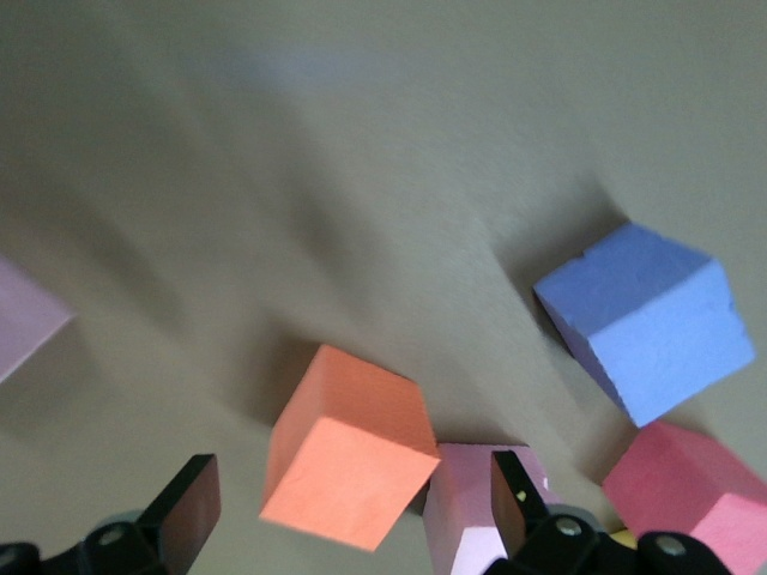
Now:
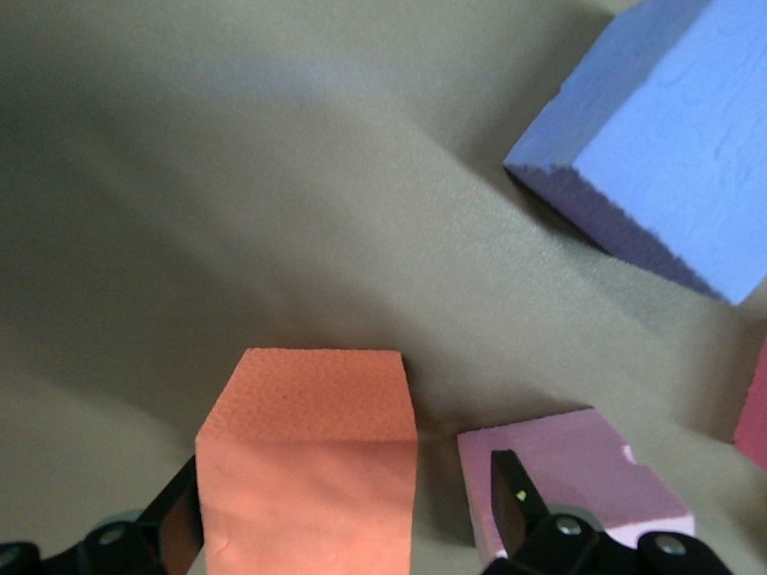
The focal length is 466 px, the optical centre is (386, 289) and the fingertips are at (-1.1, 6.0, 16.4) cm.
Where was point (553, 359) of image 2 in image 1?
[515, 410]
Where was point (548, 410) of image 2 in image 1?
[501, 441]
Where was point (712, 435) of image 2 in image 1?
[591, 478]
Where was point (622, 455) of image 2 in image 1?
[542, 484]
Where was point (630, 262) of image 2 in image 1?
[586, 372]
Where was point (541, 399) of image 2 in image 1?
[499, 433]
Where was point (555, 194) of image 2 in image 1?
[563, 328]
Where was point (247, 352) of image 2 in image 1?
[323, 347]
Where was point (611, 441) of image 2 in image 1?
[538, 473]
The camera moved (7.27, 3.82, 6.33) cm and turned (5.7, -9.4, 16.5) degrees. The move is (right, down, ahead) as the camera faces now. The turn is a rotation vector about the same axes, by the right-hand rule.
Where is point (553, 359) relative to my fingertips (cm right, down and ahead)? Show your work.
Match in image 1: (515, 410)
Lens distortion: small
Without the rotation = (515, 410) rotated by (-5.7, 9.4, -16.5) degrees = (646, 413)
Disparity in x = 646 - 553 = 93 px
Pixels from centre = 646 - 386 = 260 px
Depth = (focal length * move right - pixels from centre * move ahead) / disparity = (466 * 7.27 - 260 * 6.33) / 93 = (3387.82 - 1645.8) / 93 = 1742.02 / 93 = 18.7 cm
Right of the camera = (x - centre x) * depth / focal length = (553 - 386) * 18.7 / 466 = 6.7 cm
Down from the camera = (y - centre y) * depth / focal length = (359 - 289) * 18.7 / 466 = 2.8 cm
From the fingertips = (right, down, depth) - fingertips = (6.7, 2.8, 18.7) - (-1.1, 6.0, 16.4) = (7.8, -3.2, 2.3) cm
Would closing now pinch that exact spot? no
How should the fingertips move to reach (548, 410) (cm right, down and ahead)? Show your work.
Match in image 1: (501, 441)
Lens distortion: small
Without the rotation = (501, 441) rotated by (-5.7, 9.4, -16.5) degrees = (642, 450)
Disparity in x = 642 - 548 = 94 px
Pixels from centre = 642 - 386 = 256 px
Depth = (focal length * move right - pixels from centre * move ahead) / disparity = (466 * 7.27 - 256 * 6.33) / 94 = (3387.82 - 1620.48) / 94 = 1767.34 / 94 = 18.8 cm
Right of the camera = (x - centre x) * depth / focal length = (548 - 386) * 18.8 / 466 = 6.5 cm
Down from the camera = (y - centre y) * depth / focal length = (410 - 289) * 18.8 / 466 = 4.9 cm
From the fingertips = (right, down, depth) - fingertips = (6.5, 4.9, 18.8) - (-1.1, 6.0, 16.4) = (7.6, -1.1, 2.4) cm
Would closing now pinch that exact spot? no
